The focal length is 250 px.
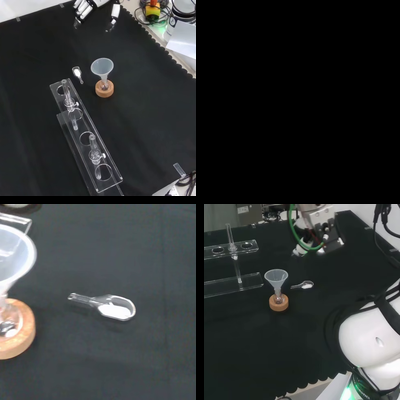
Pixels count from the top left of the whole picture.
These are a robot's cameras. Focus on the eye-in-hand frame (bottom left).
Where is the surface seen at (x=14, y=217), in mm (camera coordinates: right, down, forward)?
(-159, -162, 480)

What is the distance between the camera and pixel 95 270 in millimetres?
442

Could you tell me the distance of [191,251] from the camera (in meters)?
0.514

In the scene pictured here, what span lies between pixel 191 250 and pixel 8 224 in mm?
363

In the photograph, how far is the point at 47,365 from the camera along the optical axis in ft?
1.100

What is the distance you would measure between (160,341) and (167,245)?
22.0 centimetres

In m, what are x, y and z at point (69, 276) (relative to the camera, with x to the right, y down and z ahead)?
(-0.048, -0.043, 0.424)

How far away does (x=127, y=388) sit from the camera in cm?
33.7

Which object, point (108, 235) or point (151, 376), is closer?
point (151, 376)

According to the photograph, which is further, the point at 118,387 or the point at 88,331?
the point at 88,331

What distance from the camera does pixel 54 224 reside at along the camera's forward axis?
490 millimetres

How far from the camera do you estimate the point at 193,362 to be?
375 millimetres

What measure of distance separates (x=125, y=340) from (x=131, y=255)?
0.180 meters

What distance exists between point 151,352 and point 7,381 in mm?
202

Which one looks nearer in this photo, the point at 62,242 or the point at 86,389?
the point at 86,389

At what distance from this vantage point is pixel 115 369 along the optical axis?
1.143 feet

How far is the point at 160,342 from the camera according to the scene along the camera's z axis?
38.4 cm
